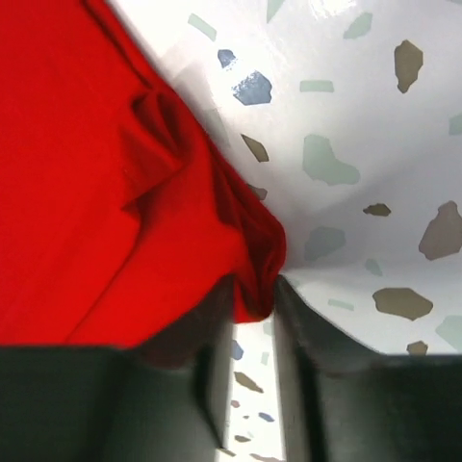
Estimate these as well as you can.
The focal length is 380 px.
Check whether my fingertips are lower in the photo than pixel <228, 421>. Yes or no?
No.
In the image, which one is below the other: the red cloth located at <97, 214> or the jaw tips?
The jaw tips.
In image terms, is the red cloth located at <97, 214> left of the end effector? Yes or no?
Yes.
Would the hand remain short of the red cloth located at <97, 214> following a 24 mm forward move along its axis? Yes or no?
Yes.
